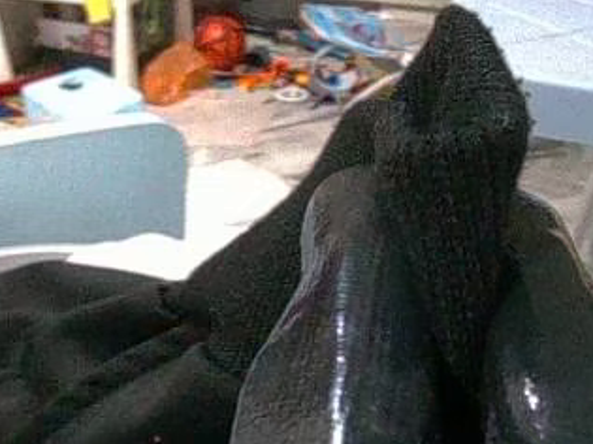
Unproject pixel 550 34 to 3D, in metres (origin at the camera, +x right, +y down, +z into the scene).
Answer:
(0.217, -0.159, 0.628)

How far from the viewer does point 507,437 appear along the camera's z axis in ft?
0.187

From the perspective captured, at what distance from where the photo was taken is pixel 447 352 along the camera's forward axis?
0.066 metres

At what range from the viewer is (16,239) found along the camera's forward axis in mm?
680

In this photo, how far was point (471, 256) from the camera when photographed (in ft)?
0.206

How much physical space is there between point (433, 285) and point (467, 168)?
0.035ft

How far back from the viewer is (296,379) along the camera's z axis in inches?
2.44

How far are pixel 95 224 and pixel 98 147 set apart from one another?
72mm

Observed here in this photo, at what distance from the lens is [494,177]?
6.1 centimetres

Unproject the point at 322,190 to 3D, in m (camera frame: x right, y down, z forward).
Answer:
(0.003, -0.003, 0.082)

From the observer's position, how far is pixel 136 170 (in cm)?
72.1

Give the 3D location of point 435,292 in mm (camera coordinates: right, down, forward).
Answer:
(12, 6, 64)

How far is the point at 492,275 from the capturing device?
0.064 metres

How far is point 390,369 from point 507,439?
10 millimetres

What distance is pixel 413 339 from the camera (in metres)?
0.063
